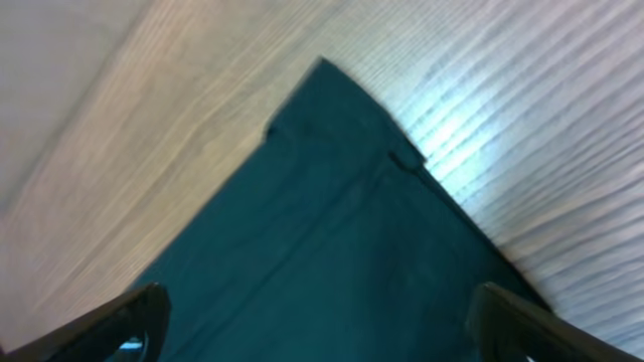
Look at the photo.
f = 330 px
range to the dark fabric at <325, 265> from gripper tips: 161 mm
